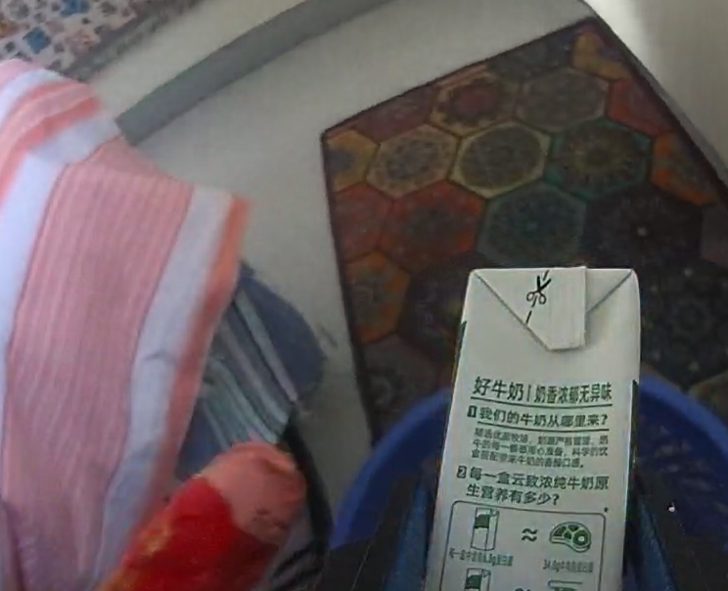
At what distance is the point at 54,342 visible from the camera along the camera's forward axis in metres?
0.27

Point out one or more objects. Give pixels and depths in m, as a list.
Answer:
- pink striped cloth (42, 327): 0.261 m
- white-and-green milk carton (531, 552): 0.103 m
- patterned rug (589, 197): 0.674 m

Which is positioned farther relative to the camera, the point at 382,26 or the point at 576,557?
the point at 382,26

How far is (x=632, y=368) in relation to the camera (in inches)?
4.54

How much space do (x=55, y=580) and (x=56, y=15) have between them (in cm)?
100.9

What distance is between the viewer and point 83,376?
27.7cm

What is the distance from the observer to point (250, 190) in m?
0.95

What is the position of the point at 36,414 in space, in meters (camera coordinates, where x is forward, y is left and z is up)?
(0.243, 0.153, -0.049)

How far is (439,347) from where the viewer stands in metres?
0.66

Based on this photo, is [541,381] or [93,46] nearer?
[541,381]

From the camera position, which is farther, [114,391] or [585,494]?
[114,391]

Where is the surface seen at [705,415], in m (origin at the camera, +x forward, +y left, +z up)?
(0.277, -0.179, -0.063)

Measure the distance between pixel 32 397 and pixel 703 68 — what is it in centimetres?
56.6

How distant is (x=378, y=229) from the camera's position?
791 mm

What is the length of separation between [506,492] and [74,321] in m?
0.25

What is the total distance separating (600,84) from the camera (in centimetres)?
75.8

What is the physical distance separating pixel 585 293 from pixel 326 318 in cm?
63.4

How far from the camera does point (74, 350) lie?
276 mm
